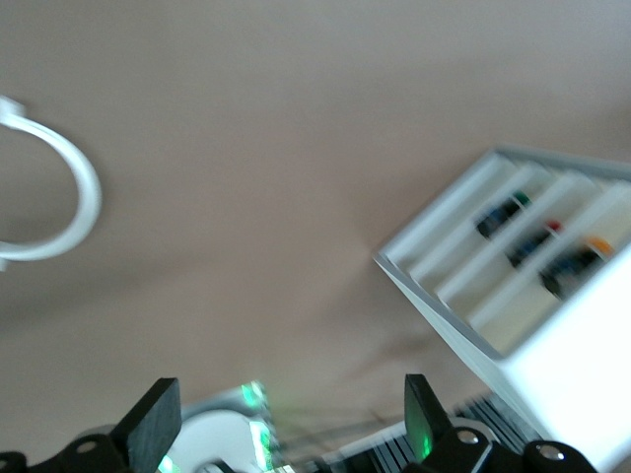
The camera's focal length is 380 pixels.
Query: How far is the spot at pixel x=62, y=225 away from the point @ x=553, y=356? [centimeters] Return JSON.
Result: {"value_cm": 58.4}
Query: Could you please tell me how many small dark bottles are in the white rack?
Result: Three bottles.
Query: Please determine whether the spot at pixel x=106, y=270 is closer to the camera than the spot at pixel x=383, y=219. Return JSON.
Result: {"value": true}
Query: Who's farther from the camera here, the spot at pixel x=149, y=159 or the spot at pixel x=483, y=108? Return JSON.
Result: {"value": "spot at pixel x=483, y=108"}
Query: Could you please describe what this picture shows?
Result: A blurry, tilted view from above a brownish surface shows a white rack holding small dark bottles with coloured caps, a white curved object at the left edge, and black gripper parts with green-lit items along the bottom.
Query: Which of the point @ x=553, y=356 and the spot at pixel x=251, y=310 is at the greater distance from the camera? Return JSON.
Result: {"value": "spot at pixel x=251, y=310"}
